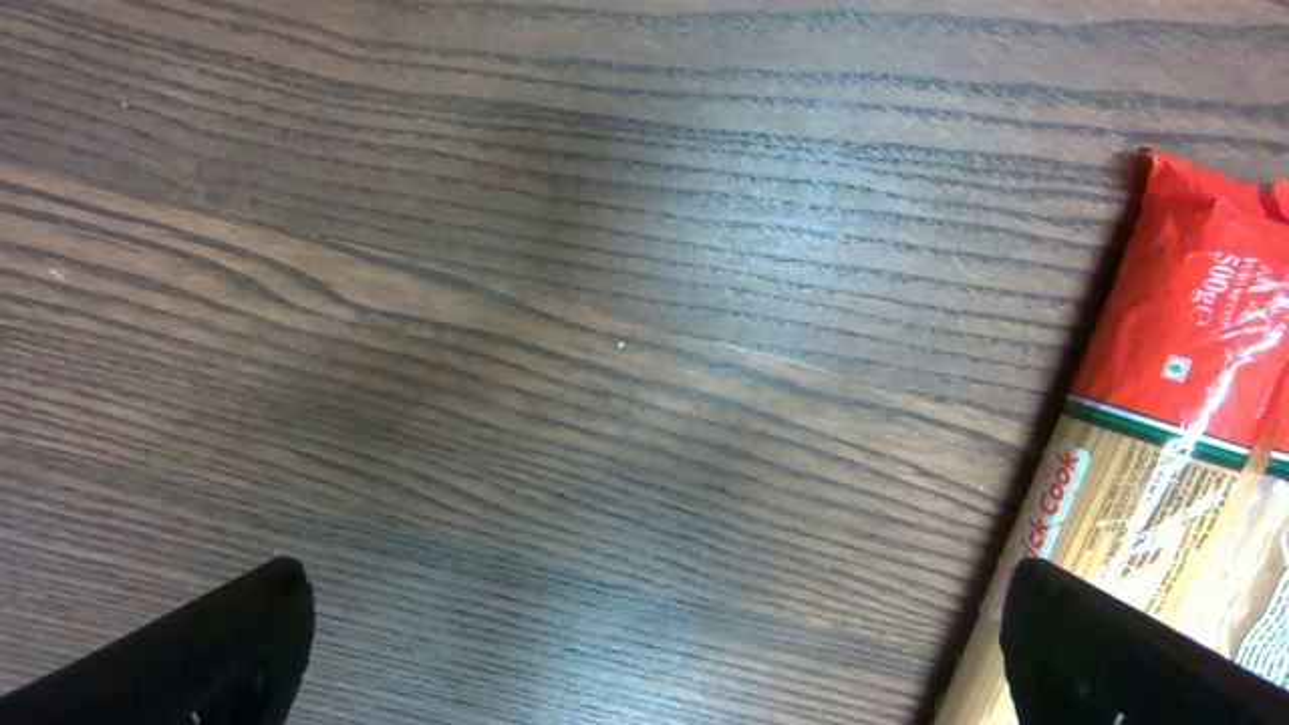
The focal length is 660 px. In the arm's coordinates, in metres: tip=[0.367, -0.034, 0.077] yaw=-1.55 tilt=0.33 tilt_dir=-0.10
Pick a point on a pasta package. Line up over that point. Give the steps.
Pasta package: pixel (1157, 502)
Spot straight below the gripper: (632, 446)
Gap right in the image ≈ 0.134 m
Gap up in the image ≈ -0.009 m
Image right, in the arm's axes = (cos(yaw), sin(yaw)) = (cos(-1.55), sin(-1.55)) = (0.021, -1.000)
Image up, in the arm's axes = (-sin(yaw), cos(yaw)) = (1.000, 0.021)
Move = gap right × image right + gap up × image up = 0.134 × (0.021, -1.000) + (-0.009) × (1.000, 0.021) = (-0.006, -0.134) m
Goal = tip + move = (0.367, -0.034) + (-0.006, -0.134) = (0.361, -0.168) m
Distance to move = √((-0.006)² + (-0.134)²) = 0.134 m
Lined up before moving (within 0.02 m)? 0.134 ≥ 0.02, so no
